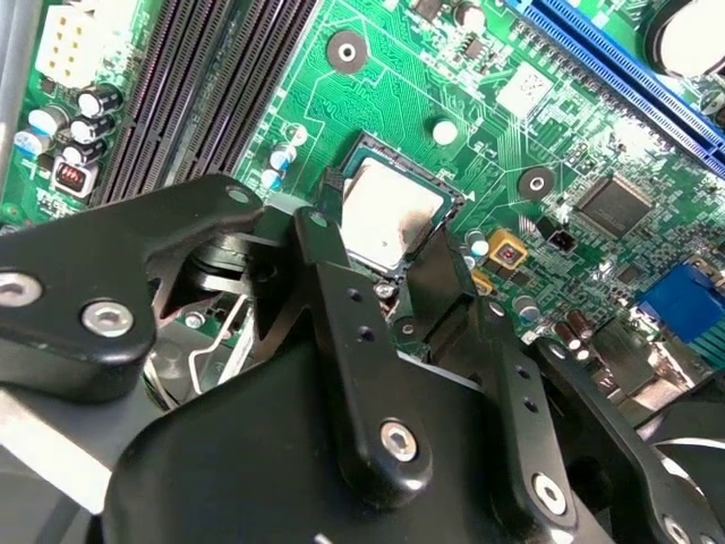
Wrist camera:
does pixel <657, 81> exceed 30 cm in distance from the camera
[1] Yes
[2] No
[2] No
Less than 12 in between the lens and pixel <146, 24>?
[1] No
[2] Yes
[2] Yes
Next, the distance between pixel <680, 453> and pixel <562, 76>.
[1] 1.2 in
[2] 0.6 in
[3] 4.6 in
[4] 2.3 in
[3] 4.6 in
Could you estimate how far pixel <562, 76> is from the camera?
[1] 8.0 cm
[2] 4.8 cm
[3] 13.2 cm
[3] 13.2 cm
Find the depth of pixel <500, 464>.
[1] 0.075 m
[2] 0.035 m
[1] 0.075 m
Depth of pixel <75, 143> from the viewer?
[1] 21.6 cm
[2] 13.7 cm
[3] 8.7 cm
[2] 13.7 cm
